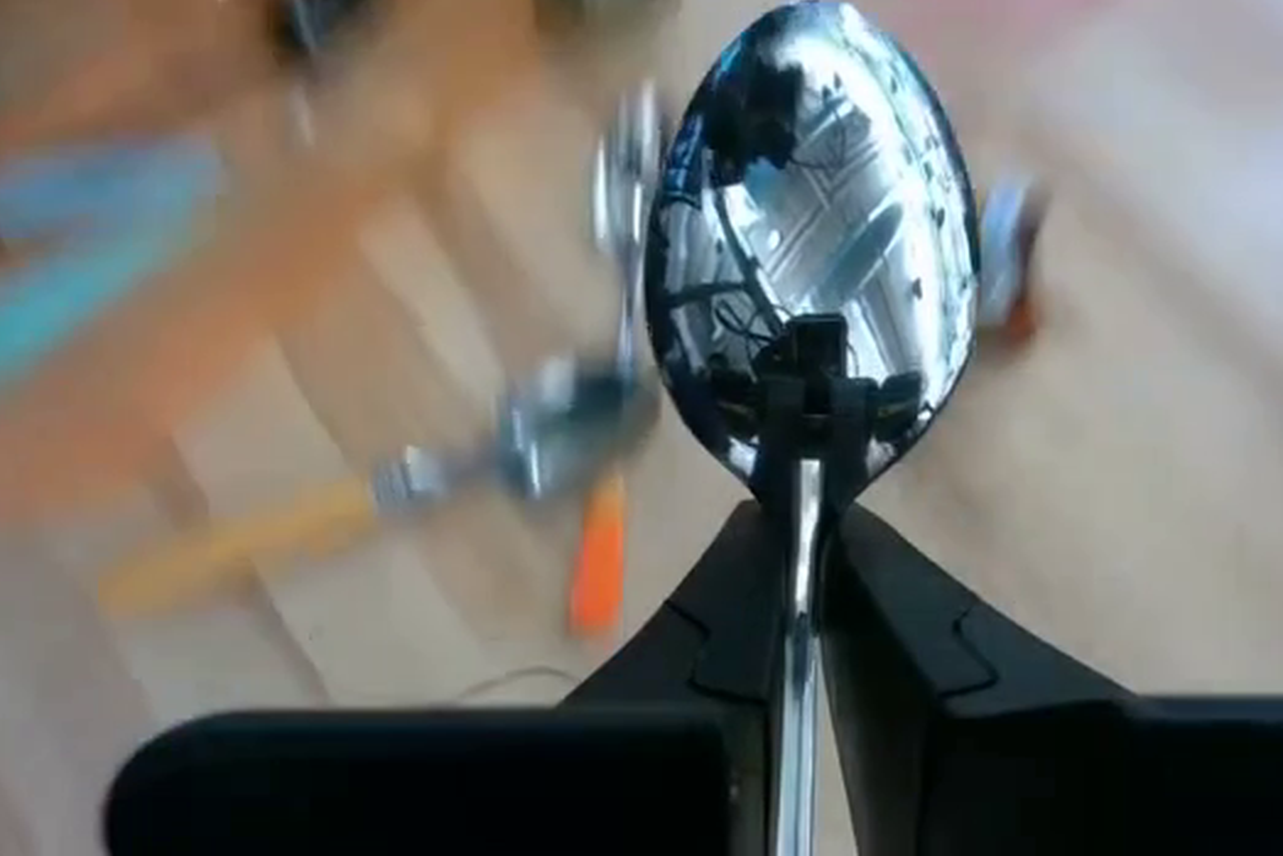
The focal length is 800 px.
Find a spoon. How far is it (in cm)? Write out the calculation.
Location: (575, 418)
Endpoints: (170, 609), (648, 387)
Apparent size = sqrt((648 - 170)^2 + (609 - 387)^2) = 527 px
True size ≈ 17.1 cm
Distance = focal length * true size / apparent size = 800 * 17.1 / 527 = 26.0 cm
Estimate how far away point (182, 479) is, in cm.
26.4
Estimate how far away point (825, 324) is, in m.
0.10
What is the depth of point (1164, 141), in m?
0.28
